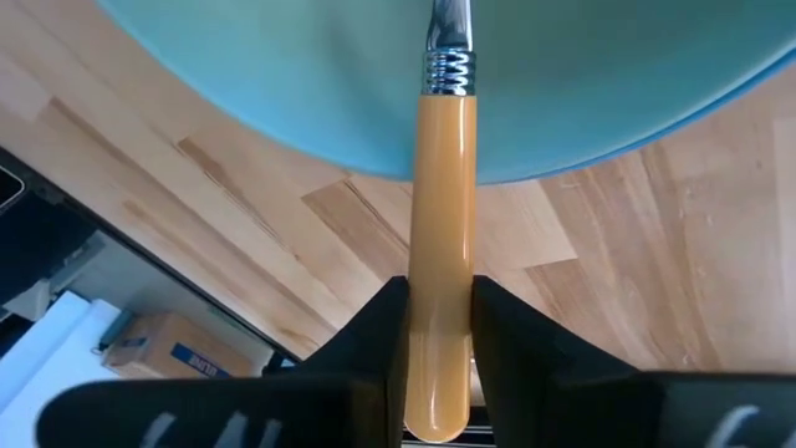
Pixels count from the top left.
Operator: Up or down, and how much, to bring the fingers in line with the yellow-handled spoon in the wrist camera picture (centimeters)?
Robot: I'd say 2.9 centimeters up.
